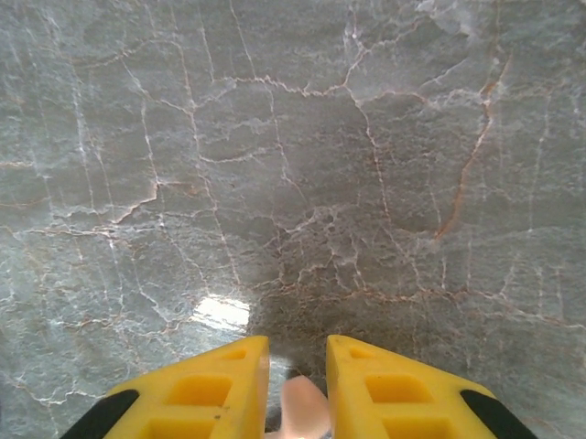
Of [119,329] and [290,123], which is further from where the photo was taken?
[119,329]

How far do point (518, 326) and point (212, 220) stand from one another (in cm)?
8.3

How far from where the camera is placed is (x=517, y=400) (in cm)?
9.1

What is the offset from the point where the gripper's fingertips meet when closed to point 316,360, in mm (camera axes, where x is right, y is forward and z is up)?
(5, 7, -5)

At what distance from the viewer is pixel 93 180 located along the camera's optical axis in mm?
104

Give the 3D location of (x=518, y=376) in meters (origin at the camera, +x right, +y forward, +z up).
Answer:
(0.056, 0.090, -0.041)

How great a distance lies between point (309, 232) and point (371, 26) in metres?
0.052

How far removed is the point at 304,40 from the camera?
8.5 cm

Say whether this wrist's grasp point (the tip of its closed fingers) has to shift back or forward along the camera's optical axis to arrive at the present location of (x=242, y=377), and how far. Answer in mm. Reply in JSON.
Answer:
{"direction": "back", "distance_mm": 25}

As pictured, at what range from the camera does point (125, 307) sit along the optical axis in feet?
0.361

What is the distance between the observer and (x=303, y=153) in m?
0.090

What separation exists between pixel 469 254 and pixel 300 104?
5.5 cm

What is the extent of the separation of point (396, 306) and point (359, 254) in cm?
1.7

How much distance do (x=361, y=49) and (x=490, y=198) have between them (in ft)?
0.152

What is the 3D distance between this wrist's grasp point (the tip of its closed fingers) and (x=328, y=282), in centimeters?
2.0

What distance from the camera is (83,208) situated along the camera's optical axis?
0.349ft

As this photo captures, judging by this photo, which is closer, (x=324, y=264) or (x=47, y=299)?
(x=324, y=264)

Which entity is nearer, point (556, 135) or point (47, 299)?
point (556, 135)

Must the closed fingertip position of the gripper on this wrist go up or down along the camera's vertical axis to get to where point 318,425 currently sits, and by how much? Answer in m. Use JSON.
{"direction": "down", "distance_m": 0.020}

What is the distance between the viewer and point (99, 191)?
10.4cm

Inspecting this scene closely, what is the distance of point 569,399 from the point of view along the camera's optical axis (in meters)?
0.089

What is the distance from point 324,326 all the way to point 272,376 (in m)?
0.023

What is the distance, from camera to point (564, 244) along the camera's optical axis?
0.082m

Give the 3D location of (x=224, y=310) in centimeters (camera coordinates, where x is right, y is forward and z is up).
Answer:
(-2.1, 10.3, -2.7)

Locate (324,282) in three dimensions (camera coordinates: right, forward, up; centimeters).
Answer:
(0.7, 9.6, -1.8)
